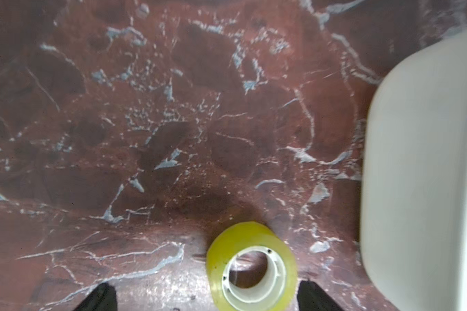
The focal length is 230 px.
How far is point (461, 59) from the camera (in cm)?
8.4
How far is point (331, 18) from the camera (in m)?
0.13
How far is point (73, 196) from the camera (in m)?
0.12
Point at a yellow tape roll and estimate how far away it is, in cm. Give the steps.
Pixel: (251, 307)
Edge pixels: (217, 307), (282, 241)
Apparent size = √((282 - 217)² + (307 - 241)²) = 93 px
True size ≈ 4.7 cm
Distance from the camera = focal length × true size / apparent size = 230 × 4.7 / 93 = 11.6 cm
